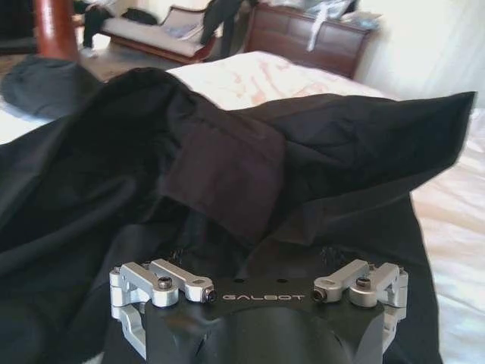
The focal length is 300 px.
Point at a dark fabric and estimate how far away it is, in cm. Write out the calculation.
Position in the image: (139, 15)
Opposite edges: (126, 12), (157, 21)
Apparent span = √((157 - 126)² + (21 - 12)²) = 32 px
True span ≈ 39.2 cm
Depth = focal length × true span / apparent span = 300 × 39.2 / 32 = 367.5 cm
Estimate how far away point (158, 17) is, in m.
3.814
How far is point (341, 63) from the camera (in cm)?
283.2
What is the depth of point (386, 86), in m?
3.192
